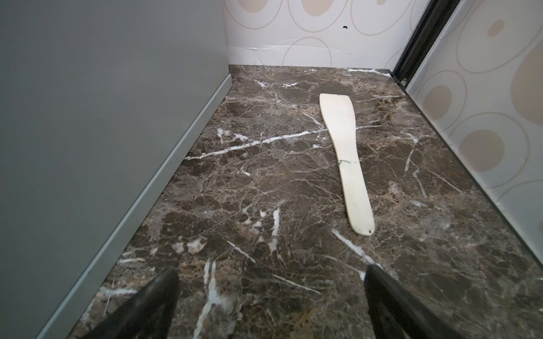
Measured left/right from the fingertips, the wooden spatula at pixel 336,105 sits ten centimetres to the right.
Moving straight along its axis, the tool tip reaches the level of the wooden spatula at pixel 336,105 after twenty-four centimetres.
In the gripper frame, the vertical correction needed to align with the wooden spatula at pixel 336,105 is four centimetres up.
